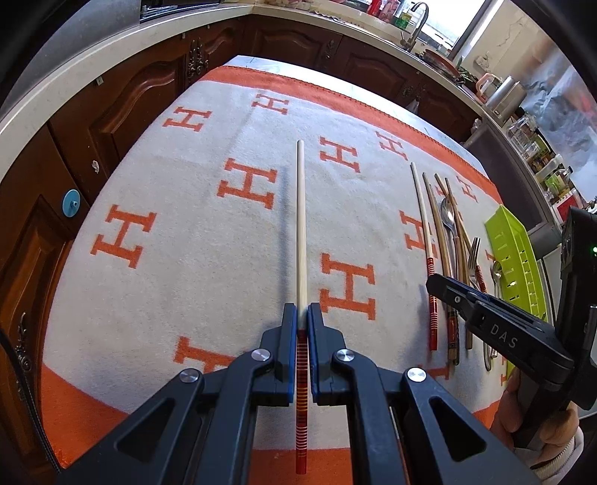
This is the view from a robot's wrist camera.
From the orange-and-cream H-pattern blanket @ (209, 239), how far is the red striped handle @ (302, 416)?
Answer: 4.9 inches
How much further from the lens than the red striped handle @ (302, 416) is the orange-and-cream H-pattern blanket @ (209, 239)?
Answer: 2.4 inches
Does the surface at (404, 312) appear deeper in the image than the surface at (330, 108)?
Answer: no
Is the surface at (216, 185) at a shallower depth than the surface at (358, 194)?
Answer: yes
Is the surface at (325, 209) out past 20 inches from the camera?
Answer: no
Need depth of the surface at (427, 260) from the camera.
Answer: 7.9 inches
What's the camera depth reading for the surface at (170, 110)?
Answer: 7.8 inches
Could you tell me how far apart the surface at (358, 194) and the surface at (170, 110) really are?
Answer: 9.1 inches
